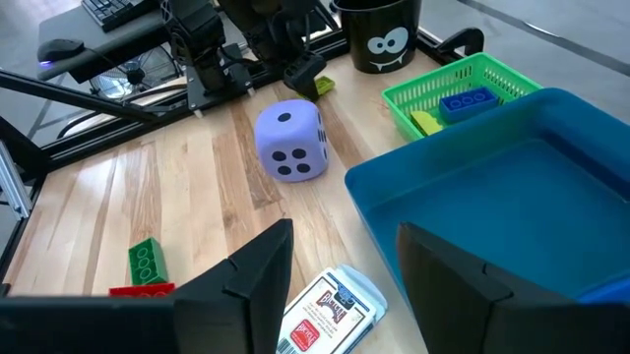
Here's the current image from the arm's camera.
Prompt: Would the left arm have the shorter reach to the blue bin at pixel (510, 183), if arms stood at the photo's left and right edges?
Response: No

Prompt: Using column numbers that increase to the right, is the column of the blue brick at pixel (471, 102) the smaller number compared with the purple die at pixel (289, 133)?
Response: No

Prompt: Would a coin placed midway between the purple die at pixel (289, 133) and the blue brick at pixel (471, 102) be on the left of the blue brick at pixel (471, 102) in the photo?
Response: Yes

